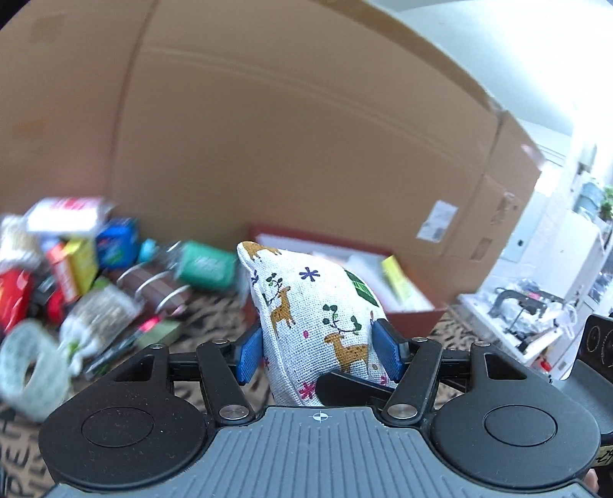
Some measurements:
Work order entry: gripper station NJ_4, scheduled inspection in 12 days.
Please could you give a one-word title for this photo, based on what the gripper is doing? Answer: Grasping
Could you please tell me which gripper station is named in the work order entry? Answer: The work order entry names gripper station NJ_4.
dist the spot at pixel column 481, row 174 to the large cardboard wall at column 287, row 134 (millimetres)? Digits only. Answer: 442
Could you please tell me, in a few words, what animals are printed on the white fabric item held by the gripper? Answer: Brown deer or reindeer
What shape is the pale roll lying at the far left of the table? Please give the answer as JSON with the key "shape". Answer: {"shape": "ring"}
